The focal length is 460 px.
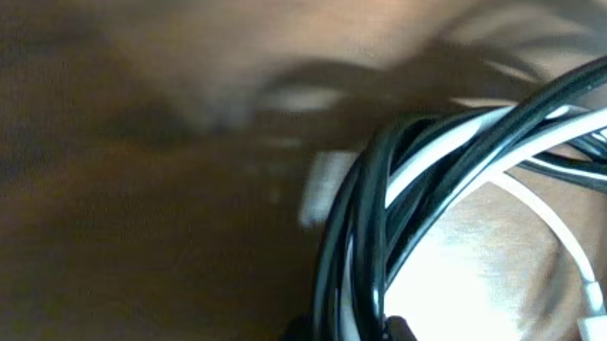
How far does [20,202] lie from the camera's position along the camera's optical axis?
0.248ft

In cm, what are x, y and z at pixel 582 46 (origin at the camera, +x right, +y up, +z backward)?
(6.5, 2.9, -10.3)

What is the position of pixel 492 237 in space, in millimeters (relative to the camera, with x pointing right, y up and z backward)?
(46, -16, -107)

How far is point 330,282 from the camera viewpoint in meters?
0.078

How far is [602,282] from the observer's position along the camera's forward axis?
0.123 m

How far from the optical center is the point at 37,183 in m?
0.076

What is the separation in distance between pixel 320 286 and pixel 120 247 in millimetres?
35

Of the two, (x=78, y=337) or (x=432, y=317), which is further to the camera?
(x=432, y=317)

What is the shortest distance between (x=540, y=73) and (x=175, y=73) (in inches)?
3.09

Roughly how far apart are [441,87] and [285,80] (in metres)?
0.033

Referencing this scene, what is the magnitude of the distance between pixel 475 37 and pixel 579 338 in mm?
95

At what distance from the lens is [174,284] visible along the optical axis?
0.086m

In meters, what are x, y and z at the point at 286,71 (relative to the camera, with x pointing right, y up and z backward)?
(-0.003, 0.018, -0.083)

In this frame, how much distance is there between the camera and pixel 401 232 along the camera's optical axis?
83 millimetres

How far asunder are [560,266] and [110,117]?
0.113m

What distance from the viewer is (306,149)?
8.8 centimetres

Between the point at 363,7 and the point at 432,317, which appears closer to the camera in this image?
the point at 363,7

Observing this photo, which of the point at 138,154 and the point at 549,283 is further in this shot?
the point at 549,283

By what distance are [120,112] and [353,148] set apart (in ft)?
0.136

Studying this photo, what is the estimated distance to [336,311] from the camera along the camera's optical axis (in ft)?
0.253

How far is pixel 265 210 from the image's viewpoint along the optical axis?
0.088 m
